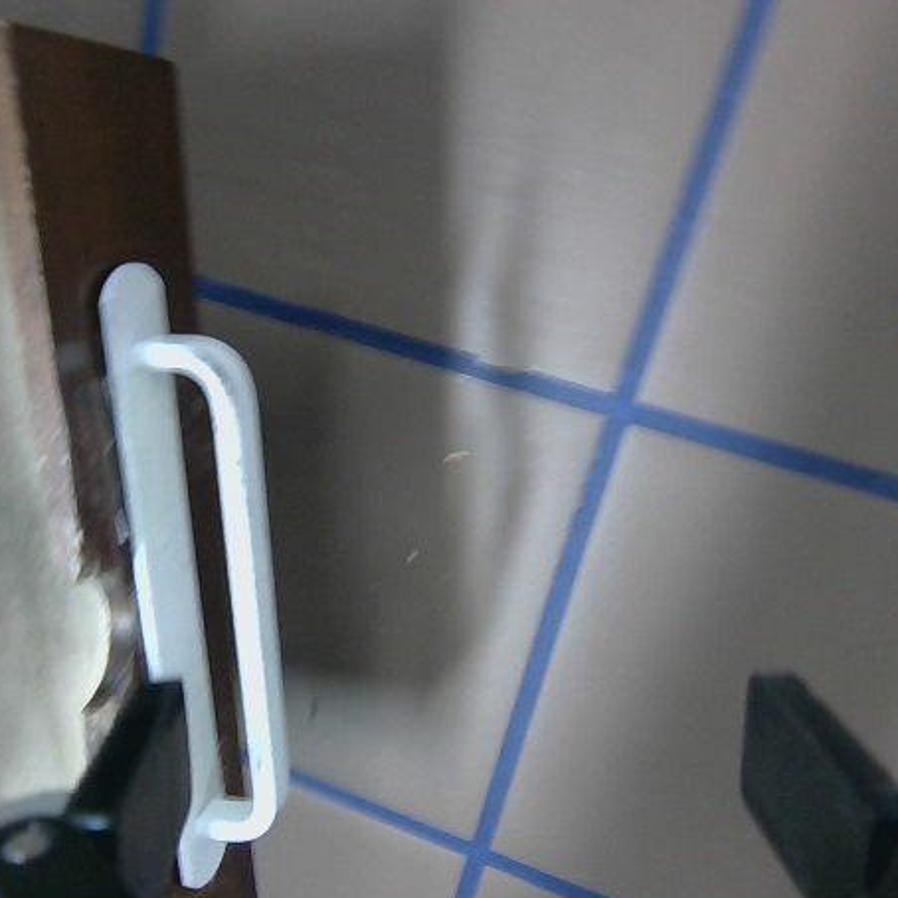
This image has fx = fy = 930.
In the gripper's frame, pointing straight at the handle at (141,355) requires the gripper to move up.
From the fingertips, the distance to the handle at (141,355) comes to 146 mm.
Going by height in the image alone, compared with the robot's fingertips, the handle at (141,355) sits higher.
